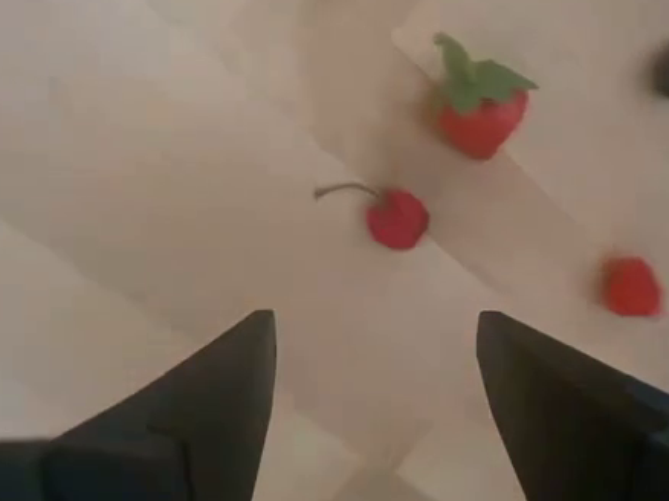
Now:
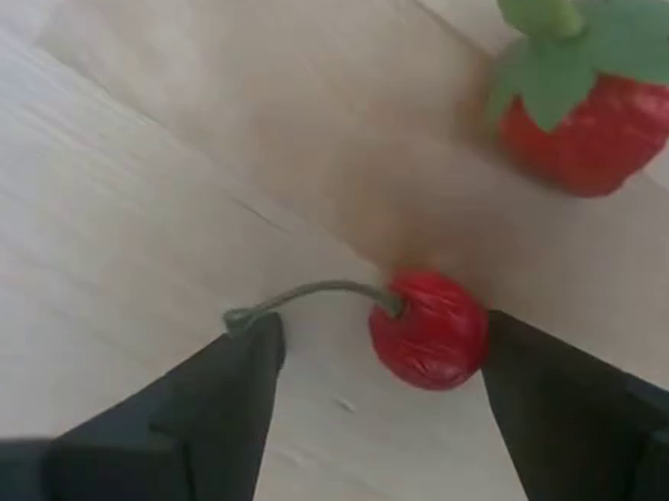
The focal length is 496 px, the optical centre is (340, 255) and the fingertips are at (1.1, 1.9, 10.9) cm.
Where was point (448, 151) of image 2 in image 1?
[411, 127]
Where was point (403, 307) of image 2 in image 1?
[384, 202]
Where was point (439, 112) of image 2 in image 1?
[409, 106]
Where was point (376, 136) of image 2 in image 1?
[376, 115]
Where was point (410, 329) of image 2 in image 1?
[387, 214]
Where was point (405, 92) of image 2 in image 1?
[393, 95]
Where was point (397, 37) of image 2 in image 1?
[393, 68]
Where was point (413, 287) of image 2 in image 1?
[391, 192]
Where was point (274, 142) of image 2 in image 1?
[322, 111]
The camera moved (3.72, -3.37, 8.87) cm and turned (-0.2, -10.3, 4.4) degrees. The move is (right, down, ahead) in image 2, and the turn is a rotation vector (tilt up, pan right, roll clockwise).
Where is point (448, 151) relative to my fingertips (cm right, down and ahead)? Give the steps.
In image 1: (411, 127)
Lens distortion: small
With the camera's turn undone = (411, 127) rotated by (0.2, 10.3, -4.4) degrees = (495, 111)
Shift in x = 495 − 448 = 47 px
Pixels from centre = 495 − 340 = 155 px
Depth = (focal length × move right − pixels from centre × move ahead) ÷ shift = (496 × 3.72 − 155 × 8.87) ÷ 47 = (1845.12 − 1374.85) ÷ 47 = 470.27 ÷ 47 = 10.0 cm
Right of the camera = (x − centre x) × depth ÷ focal length = (448 − 340) × 10.0 ÷ 496 = 2.2 cm
Down from the camera = (y − centre y) × depth ÷ focal length = (151 − 255) × 10.0 ÷ 496 = -2.1 cm
Offset = (right, down, depth) − fingertips = (2.2, -2.1, 10.0) − (1.1, 1.9, 10.9) = (1.1, -4.0, -0.9) cm
Is that point where the fingertips would close? no
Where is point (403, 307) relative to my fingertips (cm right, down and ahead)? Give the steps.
In image 1: (384, 202)
Lens distortion: small
With the camera's turn undone = (384, 202) rotated by (0.2, 10.3, -4.4) degrees = (472, 192)
Shift in y = 192 − 307 = -115 px
Pixels from centre = 192 − 255 = -63 px
Depth = (focal length × move down − pixels from centre × move ahead) ÷ shift = (496 × (-3.37) − (-63) × 8.87) ÷ (-115) = (-1671.52 − (-558.81)) ÷ (-115) = -1112.71 ÷ (-115) = 9.7 cm
Right of the camera = (x − centre x) × depth ÷ focal length = (403 − 340) × 9.7 ÷ 496 = 1.2 cm
Down from the camera = (y − centre y) × depth ÷ focal length = (307 − 255) × 9.7 ÷ 496 = 1.0 cm
Offset = (right, down, depth) − fingertips = (1.2, 1.0, 9.7) − (1.1, 1.9, 10.9) = (0.1, -0.9, -1.2) cm
Is that point where the fingertips would close? maybe
